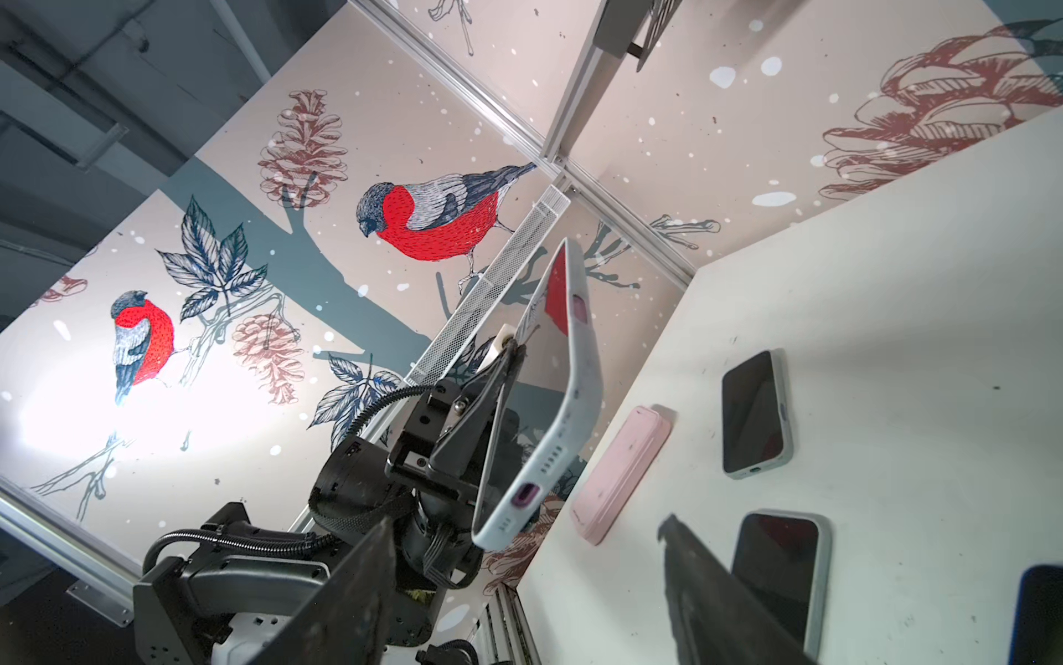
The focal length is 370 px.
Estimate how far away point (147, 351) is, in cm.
65.9
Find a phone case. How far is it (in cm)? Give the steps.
Position in the image: (636, 444)
Edges: (579, 533), (656, 412)
Size in the image = √((656 - 579)² + (533 - 412)²) = 143 px
Actual size ≈ 20.0 cm
Depth = focal length × actual size / size in the image = 370 × 20.0 / 143 = 51.7 cm
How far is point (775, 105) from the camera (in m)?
0.507
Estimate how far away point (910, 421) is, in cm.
29.1
